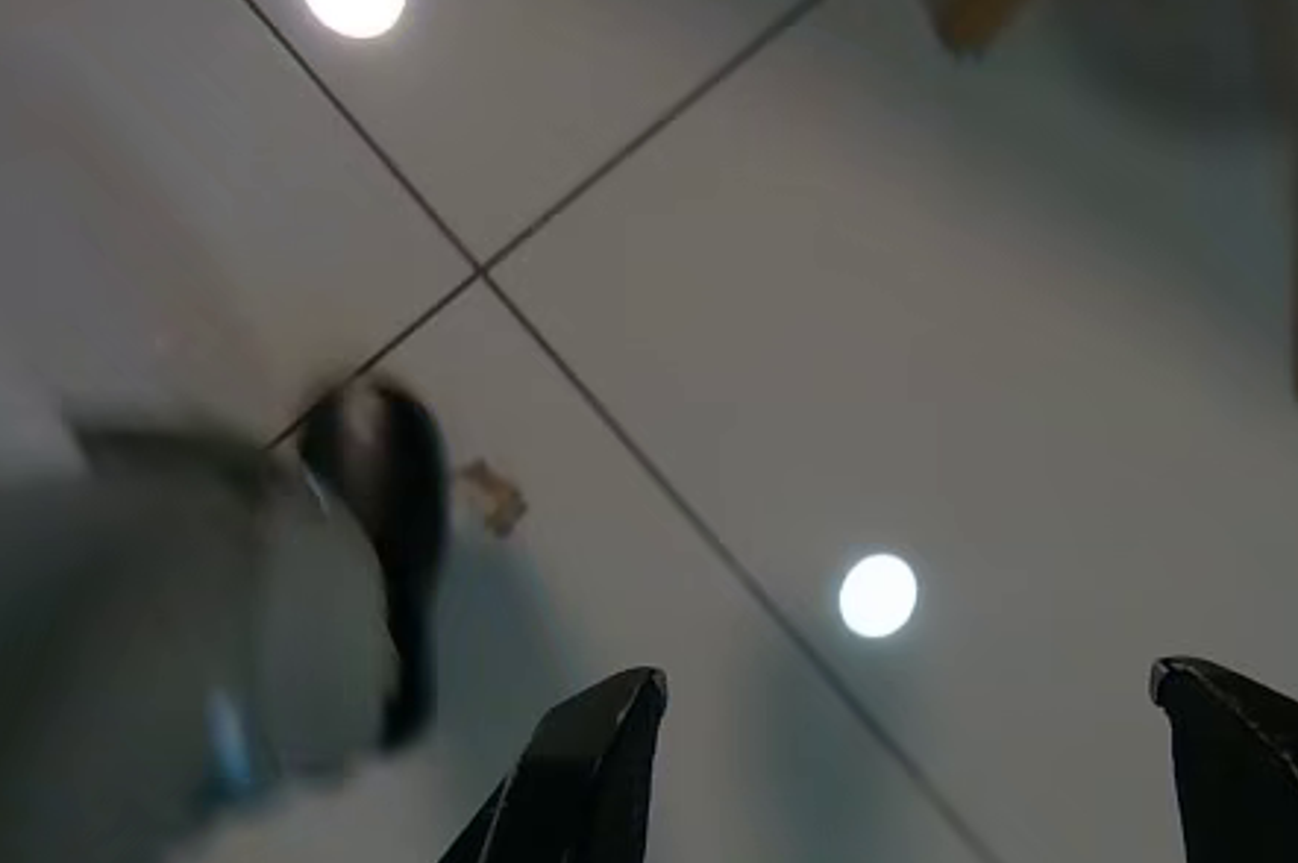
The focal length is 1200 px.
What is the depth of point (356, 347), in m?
0.672
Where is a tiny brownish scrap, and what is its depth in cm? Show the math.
Position in the image: (494, 500)
Edges: (467, 461), (516, 527)
Apparent size = sqrt((516 - 467)**2 + (527 - 461)**2) = 82 px
True size ~ 4.7 cm
Depth = focal length * true size / apparent size = 1200 * 4.7 / 82 = 68.8 cm
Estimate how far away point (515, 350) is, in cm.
68.7
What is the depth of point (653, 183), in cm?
69.0
